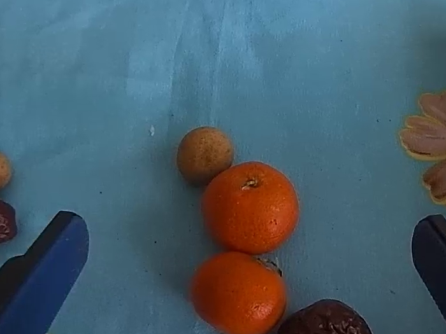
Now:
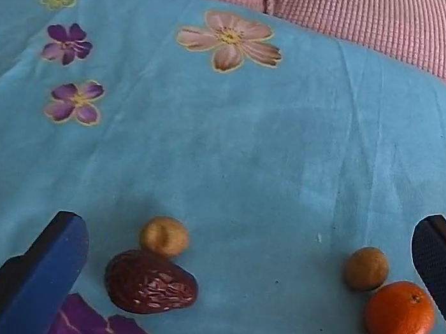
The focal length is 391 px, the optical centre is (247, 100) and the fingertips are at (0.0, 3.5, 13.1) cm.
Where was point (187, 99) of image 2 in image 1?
[18, 30]
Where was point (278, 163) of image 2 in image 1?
[103, 62]
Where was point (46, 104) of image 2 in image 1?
out of view
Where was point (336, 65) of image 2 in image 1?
out of view
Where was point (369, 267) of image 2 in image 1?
[194, 152]
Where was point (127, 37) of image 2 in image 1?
out of view
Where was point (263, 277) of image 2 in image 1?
[86, 189]
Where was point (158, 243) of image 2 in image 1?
out of view
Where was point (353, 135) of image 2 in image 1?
[194, 5]
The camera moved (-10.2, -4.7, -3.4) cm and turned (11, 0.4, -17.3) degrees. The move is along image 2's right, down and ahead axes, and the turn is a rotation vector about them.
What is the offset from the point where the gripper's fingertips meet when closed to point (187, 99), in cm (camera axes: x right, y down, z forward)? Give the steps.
Match in image 1: (18, 30)
Lens distortion: too large to triangulate
Depth ≈ 27.5 cm
Right of the camera = (x - centre x) × depth / focal length = (187 - 247) × 27.5 / 391 = -4.2 cm
Down from the camera = (y - centre y) × depth / focal length = (99 - 100) × 27.5 / 391 = -0.1 cm
From the fingertips = (right, down, depth) - fingertips = (-4.2, -0.1, 27.5) - (0.0, 3.5, 13.1) = (-4.2, -3.6, 14.4) cm
Would closing now pinch that exact spot? no
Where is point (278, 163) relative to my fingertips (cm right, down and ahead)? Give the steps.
Match in image 1: (103, 62)
Lens distortion: small
Corrected for the turn = (103, 62) rotated by (-11, -0.4, 17.3) degrees = (108, 95)
Shift in x = 108 - 278 = -170 px
Pixels from centre = 108 - 247 = -139 px
Depth = (focal length × move right - pixels from centre × move ahead) / shift = (391 × (-10.2) - (-139) × (-3.4)) / (-170) = (-3988.2 - 472.6) / (-170) = -4460.8 / (-170) = 26.2 cm
Right of the camera = (x - centre x) × depth / focal length = (278 - 247) × 26.2 / 391 = 2.1 cm
Down from the camera = (y - centre y) × depth / focal length = (163 - 100) × 26.2 / 391 = 4.2 cm
From the fingertips = (right, down, depth) - fingertips = (2.1, 4.2, 26.2) - (0.0, 3.5, 13.1) = (2.1, 0.7, 13.1) cm
Would closing now pinch that exact spot? no
